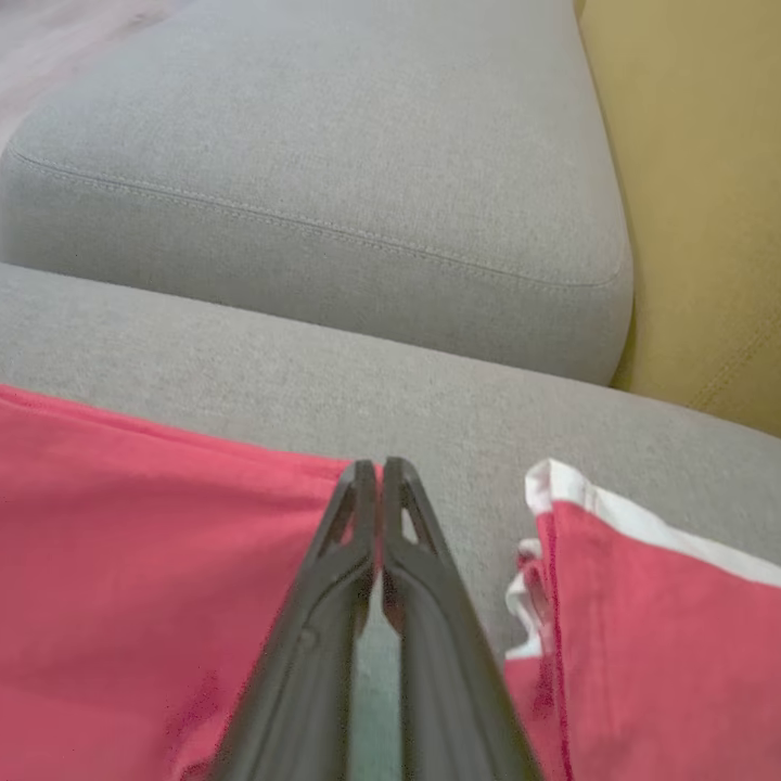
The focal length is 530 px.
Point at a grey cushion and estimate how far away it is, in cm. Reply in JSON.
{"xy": [324, 161], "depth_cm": 45.1}
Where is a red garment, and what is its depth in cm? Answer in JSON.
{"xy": [711, 668], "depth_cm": 15.2}
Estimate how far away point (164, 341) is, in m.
0.28
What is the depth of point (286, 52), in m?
0.60
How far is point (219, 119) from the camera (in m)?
0.47
